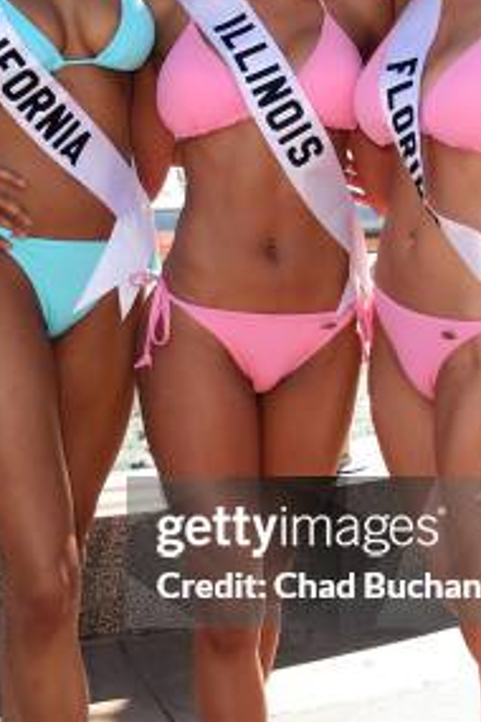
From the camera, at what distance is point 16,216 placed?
8.07 ft

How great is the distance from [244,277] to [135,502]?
47.6 inches

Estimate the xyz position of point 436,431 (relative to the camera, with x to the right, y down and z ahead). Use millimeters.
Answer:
(295, 106, 2527)

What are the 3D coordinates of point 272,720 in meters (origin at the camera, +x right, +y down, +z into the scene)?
(0.06, 0.70, 3.29)

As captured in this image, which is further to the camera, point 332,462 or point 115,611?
point 115,611

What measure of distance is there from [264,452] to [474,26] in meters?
0.74

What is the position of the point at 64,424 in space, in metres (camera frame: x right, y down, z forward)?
(-0.27, 0.10, 2.57)

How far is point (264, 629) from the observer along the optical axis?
278 centimetres

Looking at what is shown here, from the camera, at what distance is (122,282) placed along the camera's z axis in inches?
100

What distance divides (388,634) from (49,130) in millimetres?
1648

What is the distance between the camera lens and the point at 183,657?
3555mm

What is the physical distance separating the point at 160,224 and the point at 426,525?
0.77m

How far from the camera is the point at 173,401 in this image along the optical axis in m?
2.56

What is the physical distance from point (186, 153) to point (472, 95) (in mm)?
482

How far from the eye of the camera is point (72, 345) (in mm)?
2543

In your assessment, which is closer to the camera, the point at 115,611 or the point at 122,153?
the point at 122,153

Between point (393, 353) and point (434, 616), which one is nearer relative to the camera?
point (393, 353)

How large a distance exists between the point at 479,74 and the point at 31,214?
69cm

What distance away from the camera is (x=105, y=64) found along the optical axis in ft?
8.29

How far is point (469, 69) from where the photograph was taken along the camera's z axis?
7.86 ft

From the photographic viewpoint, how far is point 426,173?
2508 millimetres
